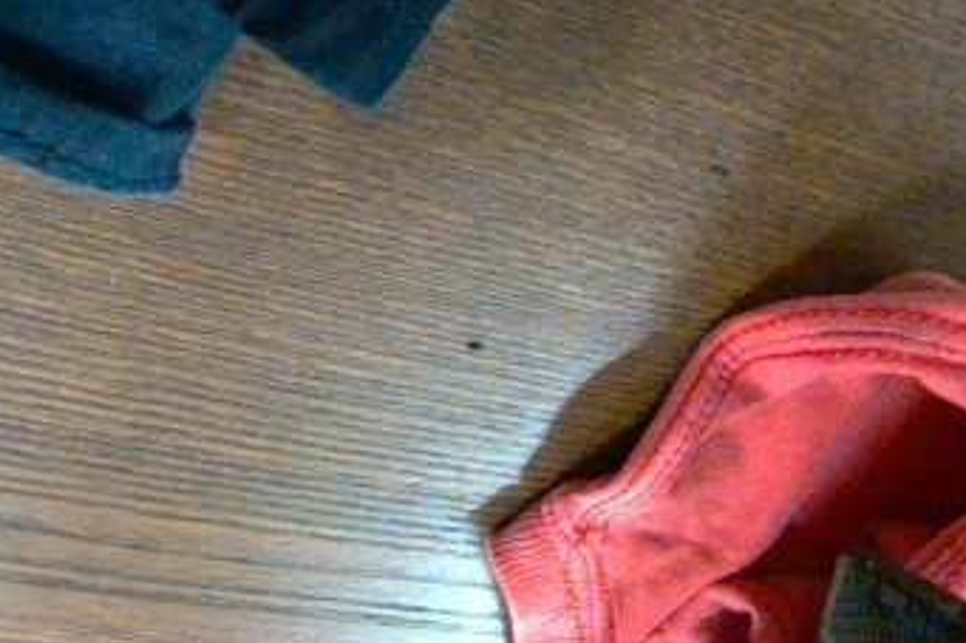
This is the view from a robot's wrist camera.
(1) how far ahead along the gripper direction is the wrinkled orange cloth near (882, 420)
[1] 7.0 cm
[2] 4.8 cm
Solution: 1
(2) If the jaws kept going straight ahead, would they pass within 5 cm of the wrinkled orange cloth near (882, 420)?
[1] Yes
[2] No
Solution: 2
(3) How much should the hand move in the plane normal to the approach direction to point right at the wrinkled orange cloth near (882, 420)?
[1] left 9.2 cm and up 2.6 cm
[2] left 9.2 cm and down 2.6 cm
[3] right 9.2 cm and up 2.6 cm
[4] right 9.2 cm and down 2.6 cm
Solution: 4
